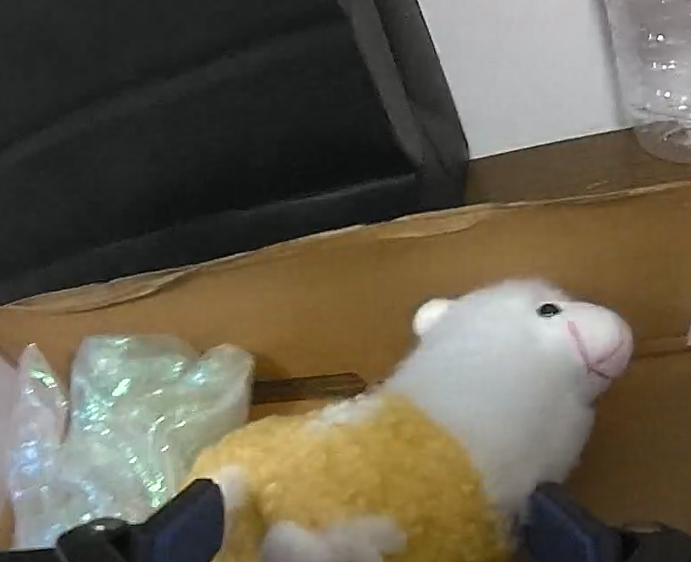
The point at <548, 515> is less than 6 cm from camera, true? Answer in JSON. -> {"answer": false}
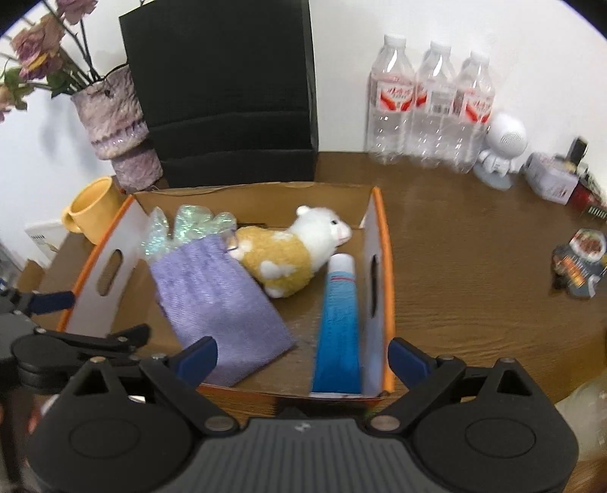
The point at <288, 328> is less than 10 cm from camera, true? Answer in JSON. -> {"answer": false}
